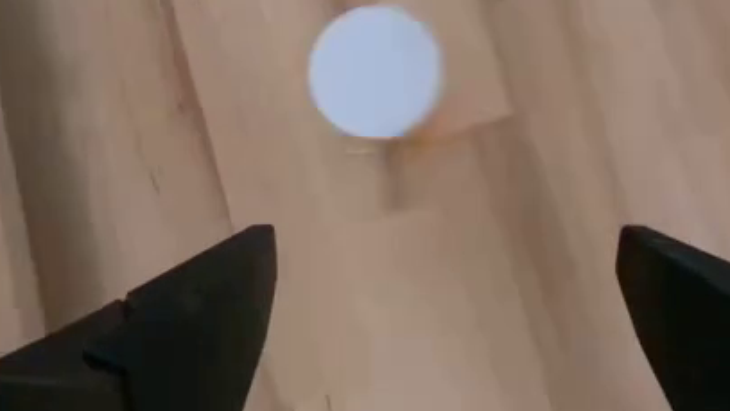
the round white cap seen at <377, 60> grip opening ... 4cm
